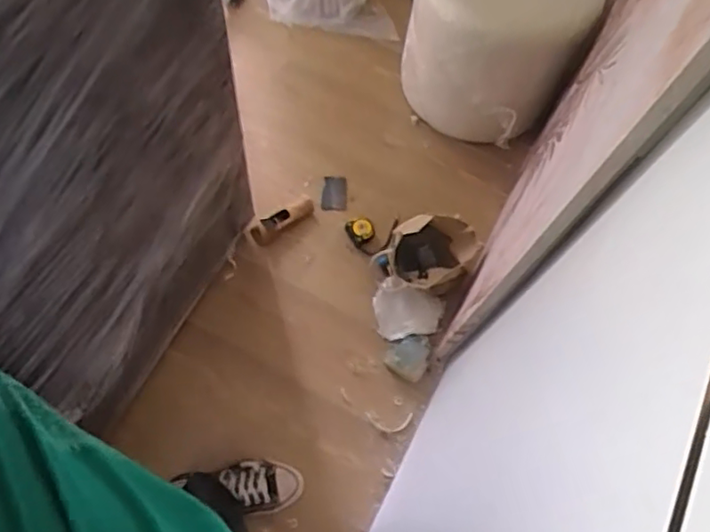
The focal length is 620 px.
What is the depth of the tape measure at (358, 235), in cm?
164.7
